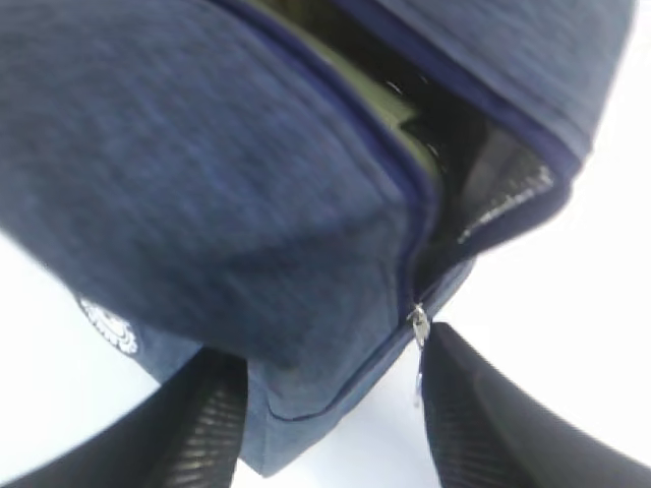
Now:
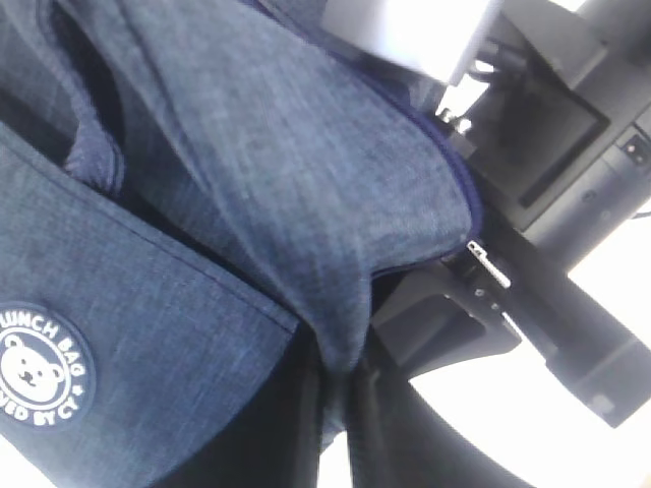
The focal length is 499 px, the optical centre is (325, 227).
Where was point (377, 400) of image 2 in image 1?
on the gripper
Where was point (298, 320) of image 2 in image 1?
moved
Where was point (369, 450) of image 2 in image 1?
on the gripper
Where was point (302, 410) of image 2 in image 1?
on the gripper
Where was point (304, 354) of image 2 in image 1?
on the gripper
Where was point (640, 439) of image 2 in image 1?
out of view
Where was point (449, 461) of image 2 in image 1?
on the gripper
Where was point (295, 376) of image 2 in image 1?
on the gripper
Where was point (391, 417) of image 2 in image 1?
on the gripper
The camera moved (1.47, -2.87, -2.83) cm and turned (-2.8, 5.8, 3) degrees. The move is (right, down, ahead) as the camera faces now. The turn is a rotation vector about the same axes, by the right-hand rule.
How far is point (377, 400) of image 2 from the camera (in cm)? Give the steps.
Match in image 1: it moves with the camera, so can't triangulate
Depth ≈ 8.4 cm
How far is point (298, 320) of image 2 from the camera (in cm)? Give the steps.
Match in image 1: it moved, so can't triangulate
Depth ≈ 11.2 cm
